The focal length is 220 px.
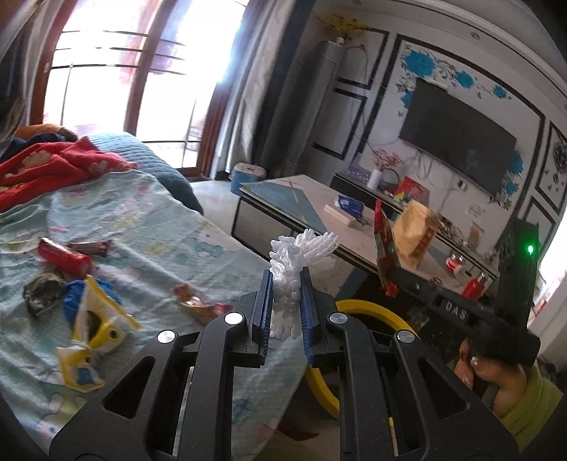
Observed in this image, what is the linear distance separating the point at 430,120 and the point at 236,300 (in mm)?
2352

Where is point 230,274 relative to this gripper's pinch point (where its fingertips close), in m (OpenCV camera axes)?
(-0.076, 0.034, 0.172)

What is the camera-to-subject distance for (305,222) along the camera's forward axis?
0.880 meters

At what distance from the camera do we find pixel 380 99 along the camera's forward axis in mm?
1934

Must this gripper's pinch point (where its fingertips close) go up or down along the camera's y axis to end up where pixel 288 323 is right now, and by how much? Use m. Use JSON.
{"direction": "down", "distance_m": 0.019}

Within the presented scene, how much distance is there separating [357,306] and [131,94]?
5.932ft

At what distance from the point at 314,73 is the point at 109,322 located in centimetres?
248.5

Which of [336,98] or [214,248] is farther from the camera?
[336,98]

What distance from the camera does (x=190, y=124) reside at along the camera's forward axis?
1.714 m

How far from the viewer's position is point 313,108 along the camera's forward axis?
205.9 cm

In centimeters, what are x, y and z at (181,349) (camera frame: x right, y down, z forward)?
(-3.6, 4.4, 6.2)

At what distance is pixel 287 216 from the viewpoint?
2.925ft

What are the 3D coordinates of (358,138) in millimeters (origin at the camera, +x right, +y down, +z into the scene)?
(835, -978, 2199)

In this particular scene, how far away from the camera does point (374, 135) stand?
2.084 m

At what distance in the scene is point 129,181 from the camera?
0.397 metres

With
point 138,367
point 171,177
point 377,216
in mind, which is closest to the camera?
point 138,367

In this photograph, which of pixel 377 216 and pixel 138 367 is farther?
pixel 377 216

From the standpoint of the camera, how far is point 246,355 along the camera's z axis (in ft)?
0.210

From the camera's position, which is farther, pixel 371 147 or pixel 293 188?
pixel 371 147

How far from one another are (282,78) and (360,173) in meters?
1.276

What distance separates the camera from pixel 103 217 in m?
0.288

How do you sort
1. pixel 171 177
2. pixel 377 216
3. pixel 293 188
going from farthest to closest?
pixel 293 188
pixel 171 177
pixel 377 216

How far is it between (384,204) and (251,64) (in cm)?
177.2

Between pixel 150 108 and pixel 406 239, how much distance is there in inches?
76.19

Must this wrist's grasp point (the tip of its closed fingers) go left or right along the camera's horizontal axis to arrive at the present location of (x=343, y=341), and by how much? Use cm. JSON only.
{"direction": "right", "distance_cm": 2.1}

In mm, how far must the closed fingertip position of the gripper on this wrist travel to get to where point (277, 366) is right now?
134

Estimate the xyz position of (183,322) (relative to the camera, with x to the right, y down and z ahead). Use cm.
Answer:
(-11.2, 10.7, 20.8)
